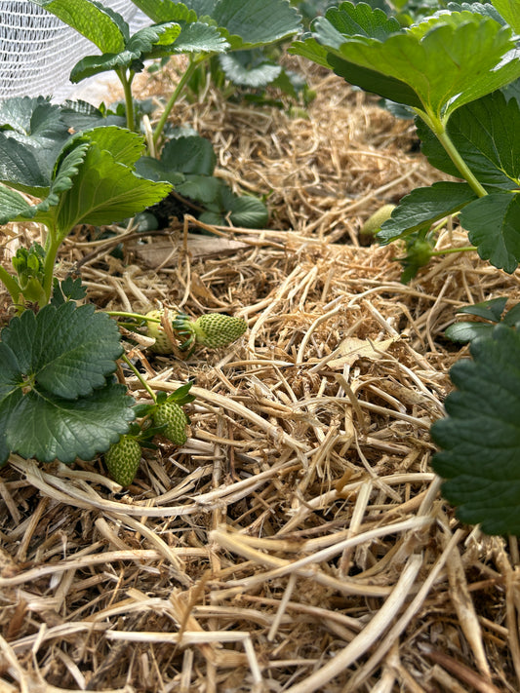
So how far away from us is the green strawberry at (210, 329) in this picture? Use centimetres. Format: JSON
Answer:
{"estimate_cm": 46.2}
the depth at the strawberry leaf at (418, 57)? Use centimetres. Format: JSON
Answer:
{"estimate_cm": 36.9}
If you measured straight from the green strawberry at (210, 329) to the strawberry leaf at (418, 57) with a ruler, what would you get? Use centimetres. Format: JSON
Answer:
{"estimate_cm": 16.7}
Estimate how far from the lens the plant stalk at (176, 96) is. Use centimetres. Format: JSON
Answer:
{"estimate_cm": 54.8}
the depth at the green leaf at (68, 424)? Use centimetres. Format: JSON
Answer:
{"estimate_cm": 38.4}
Taking depth into account, what's the distance between the plant stalk at (176, 96) and the point at (145, 570)? Use centimetres. Format: JSON
Answer:
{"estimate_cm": 29.5}
